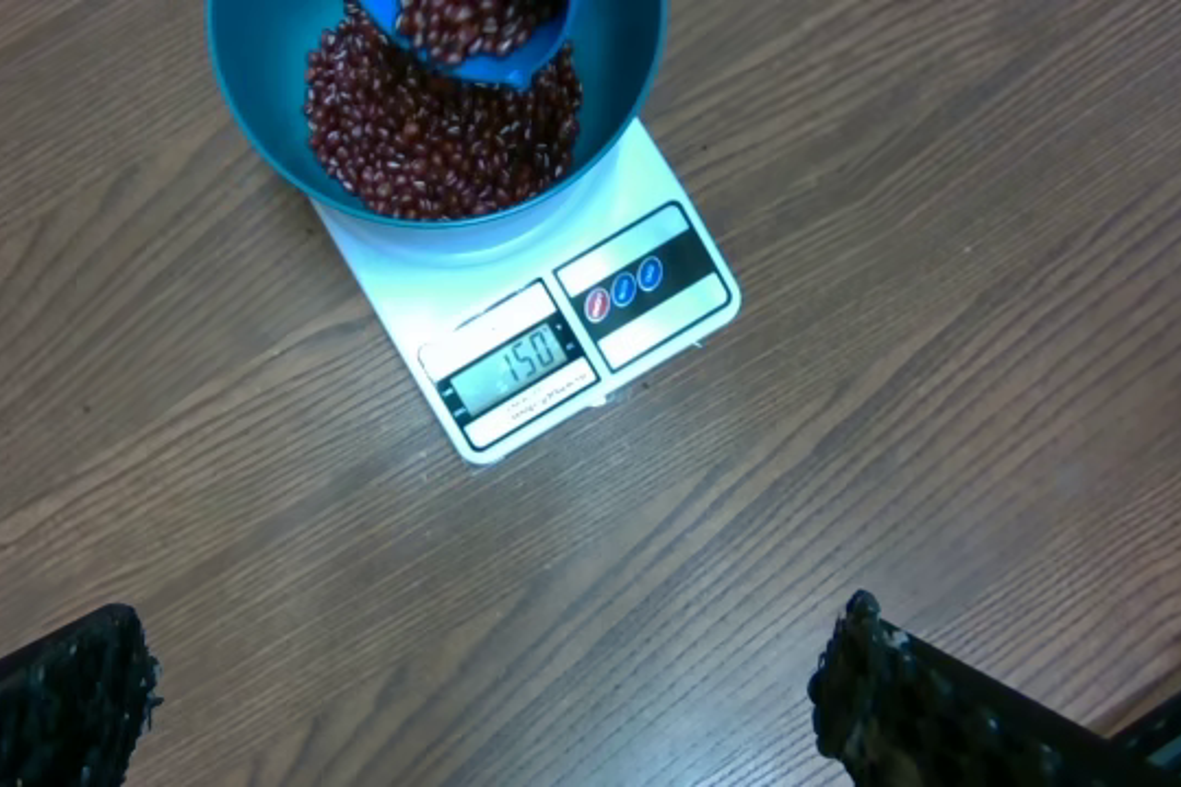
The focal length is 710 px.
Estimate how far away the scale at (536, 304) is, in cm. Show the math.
Physical size ≈ 15.3 cm
Opposite edges: (394, 341), (677, 180)
Size in pixels = sqrt((677 - 394)^2 + (341 - 180)^2) = 326 px
Depth = focal length * physical size / size in pixels = 710 * 15.3 / 326 = 33.3 cm
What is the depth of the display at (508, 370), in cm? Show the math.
Physical size ≈ 5.1 cm
Opposite edges: (462, 398), (556, 342)
Size in pixels = sqrt((556 - 462)^2 + (398 - 342)^2) = 109 px
Depth = focal length * physical size / size in pixels = 710 * 5.1 / 109 = 33.2 cm
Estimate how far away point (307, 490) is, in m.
0.345
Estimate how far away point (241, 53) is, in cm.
27.1
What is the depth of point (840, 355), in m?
0.347
